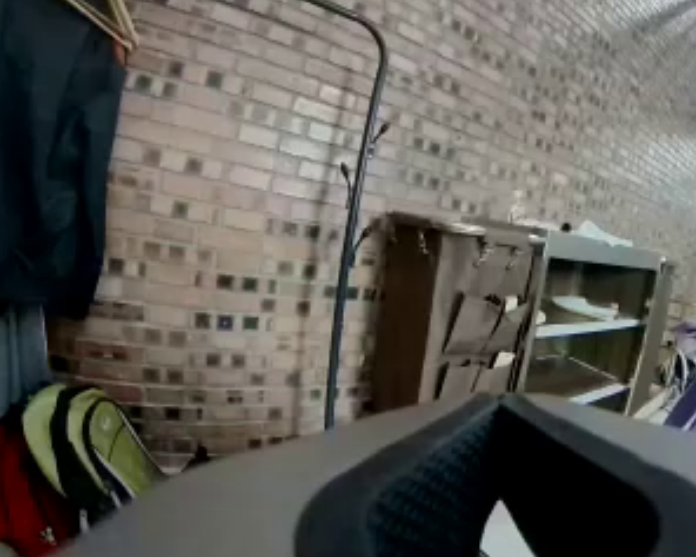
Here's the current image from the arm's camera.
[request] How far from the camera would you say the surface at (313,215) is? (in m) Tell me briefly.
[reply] Depth: 1.16 meters.
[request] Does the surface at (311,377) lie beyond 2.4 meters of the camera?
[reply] No.
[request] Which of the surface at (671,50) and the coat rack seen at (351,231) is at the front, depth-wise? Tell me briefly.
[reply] That's the coat rack seen at (351,231).
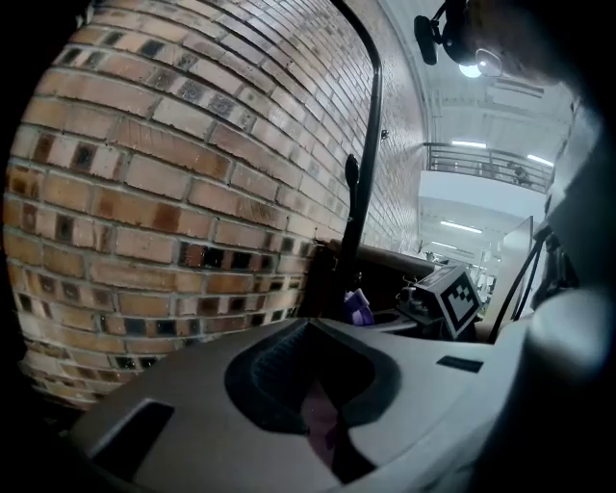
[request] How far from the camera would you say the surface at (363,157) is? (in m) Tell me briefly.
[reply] Depth: 0.19 meters.
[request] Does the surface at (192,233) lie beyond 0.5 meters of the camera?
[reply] No.
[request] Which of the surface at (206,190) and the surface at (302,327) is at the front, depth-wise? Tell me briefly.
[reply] That's the surface at (302,327).
